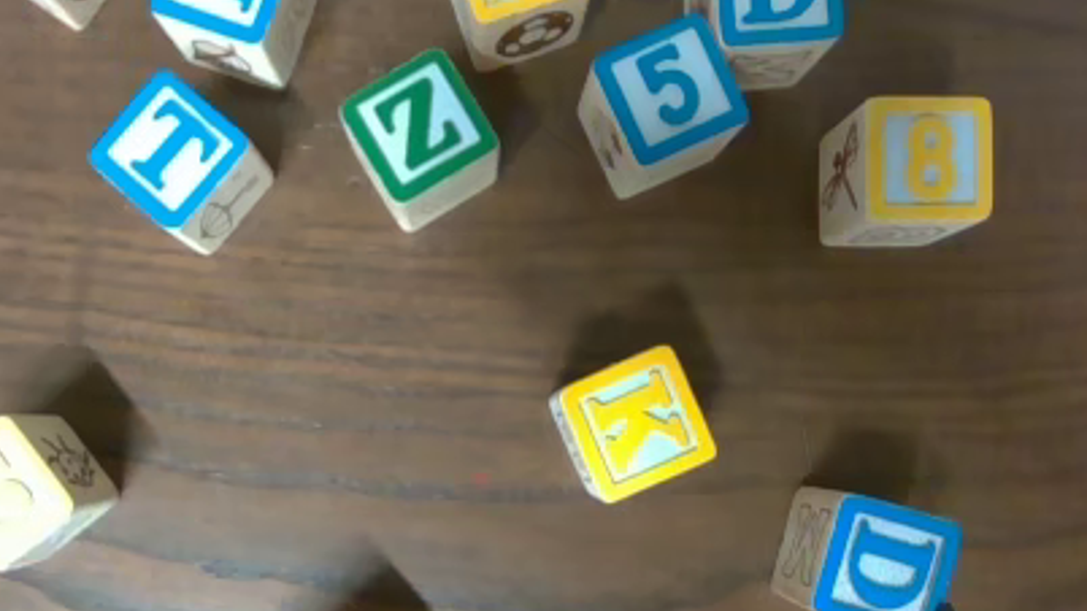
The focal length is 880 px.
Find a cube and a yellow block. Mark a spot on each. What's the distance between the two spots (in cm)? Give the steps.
Cube: pixel (420, 133), depth ≈ 21.4 cm
Yellow block: pixel (631, 423), depth ≈ 21.2 cm
Offset across the image ≈ 8.7 cm
Depth offset = 21.4 - 21.2 = 0.2 cm
Distance = sqrt(offset across the image^2 + depth offset^2) = sqrt(8.7^2 + 0.2^2) = 8.7 cm
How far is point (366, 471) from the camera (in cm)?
24.5
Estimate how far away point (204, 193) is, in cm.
21.5
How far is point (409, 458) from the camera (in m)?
0.245
